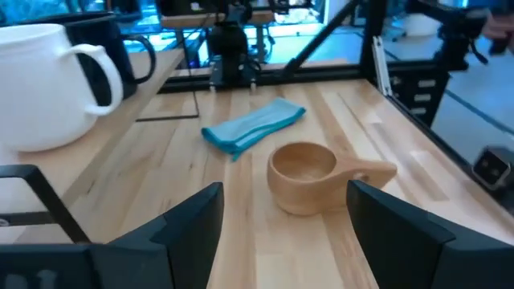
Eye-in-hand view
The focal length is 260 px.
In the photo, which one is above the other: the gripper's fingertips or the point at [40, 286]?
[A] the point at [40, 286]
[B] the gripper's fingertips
B
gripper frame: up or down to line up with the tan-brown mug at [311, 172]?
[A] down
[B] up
A
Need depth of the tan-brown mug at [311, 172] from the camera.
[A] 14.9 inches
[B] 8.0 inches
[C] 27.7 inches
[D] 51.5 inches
A
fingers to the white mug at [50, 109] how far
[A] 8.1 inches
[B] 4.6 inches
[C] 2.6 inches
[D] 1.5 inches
A
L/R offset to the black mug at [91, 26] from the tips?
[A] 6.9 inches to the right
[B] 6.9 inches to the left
B
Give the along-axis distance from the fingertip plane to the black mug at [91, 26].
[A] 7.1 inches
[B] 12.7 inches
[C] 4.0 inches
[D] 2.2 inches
A
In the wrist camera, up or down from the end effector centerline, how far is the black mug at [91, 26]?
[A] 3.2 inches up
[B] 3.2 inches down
A
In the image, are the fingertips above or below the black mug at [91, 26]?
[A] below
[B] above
A
